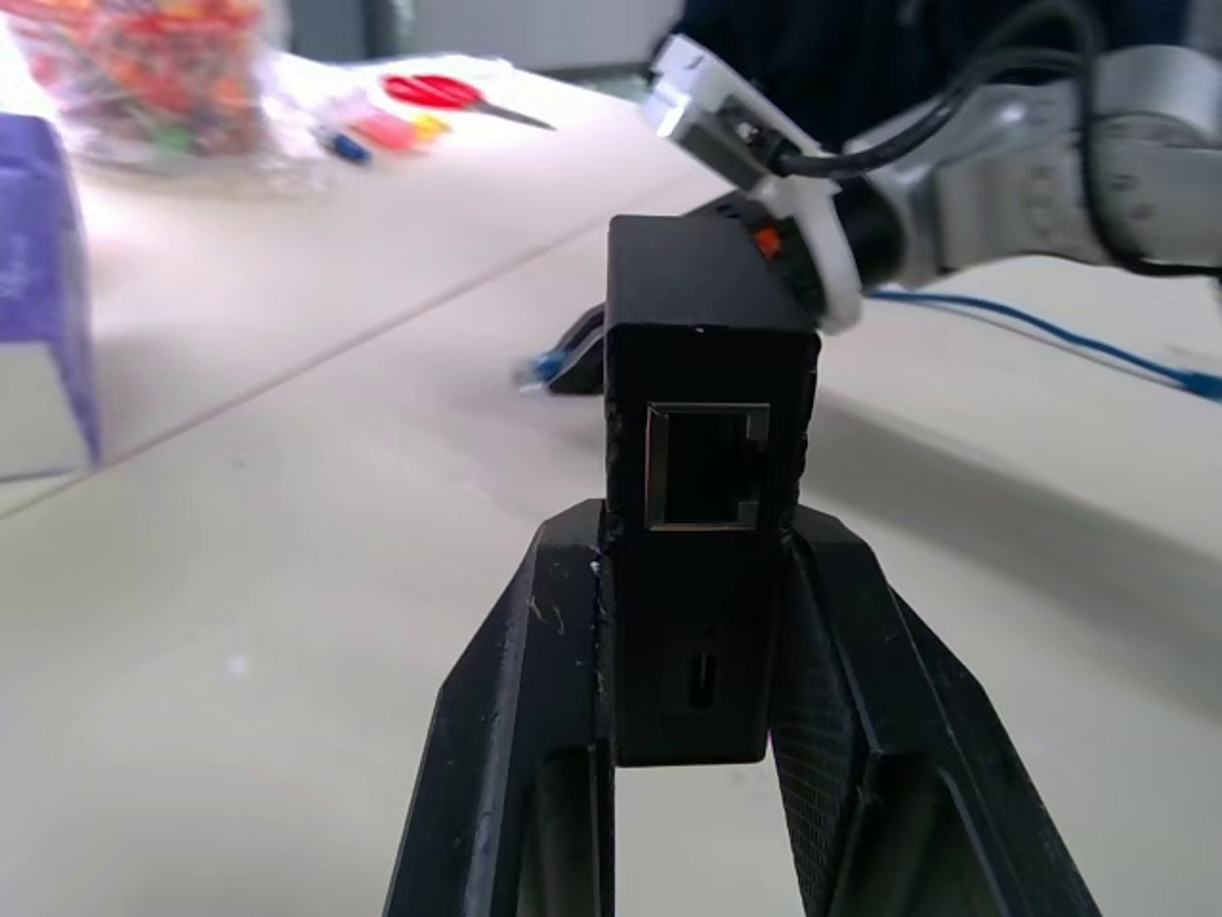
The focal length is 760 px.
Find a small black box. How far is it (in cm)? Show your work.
Location: (711, 342)
Opposite edges: (608, 491), (797, 493)
Size in pixels = √((797 - 608)² + (493 - 491)²) = 189 px
Physical size ≈ 2.0 cm
Depth = focal length × physical size / size in pixels = 760 × 2.0 / 189 = 8.0 cm
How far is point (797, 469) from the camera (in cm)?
7.9
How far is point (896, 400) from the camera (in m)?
0.326
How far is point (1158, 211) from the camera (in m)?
0.231
